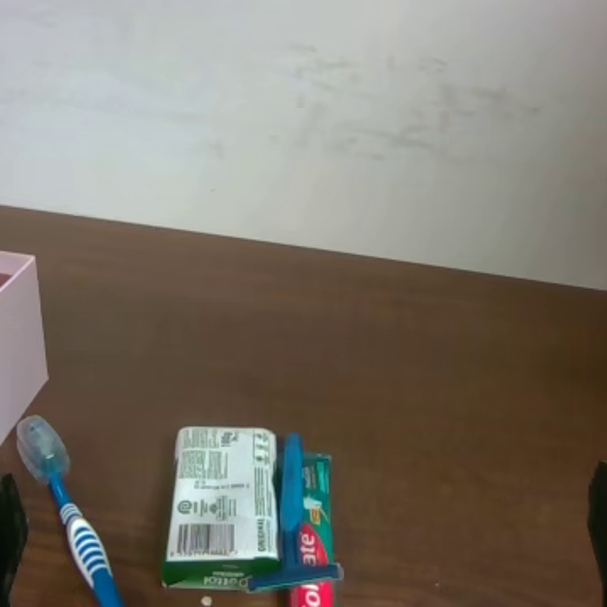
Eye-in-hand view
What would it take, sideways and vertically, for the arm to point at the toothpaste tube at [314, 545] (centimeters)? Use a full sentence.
To point right at the toothpaste tube at [314, 545], I need to shift 1.3 cm to the right and 13.8 cm down.

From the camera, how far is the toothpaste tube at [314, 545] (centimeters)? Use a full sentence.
Seen from the camera, the toothpaste tube at [314, 545] lies at a depth of 25.5 cm.

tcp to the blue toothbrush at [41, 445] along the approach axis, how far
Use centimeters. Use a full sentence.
In the pointing direction, the distance still to close between the jaws and the blue toothbrush at [41, 445] is 16.0 cm.

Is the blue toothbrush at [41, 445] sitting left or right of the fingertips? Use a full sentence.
From the hand's current position, the blue toothbrush at [41, 445] is to the left.

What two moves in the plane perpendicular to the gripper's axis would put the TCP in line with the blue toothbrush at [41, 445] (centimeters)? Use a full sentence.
The alignment correction needed for the blue toothbrush at [41, 445] in the gripper frame is 13.1 cm to the left and 11.9 cm down.

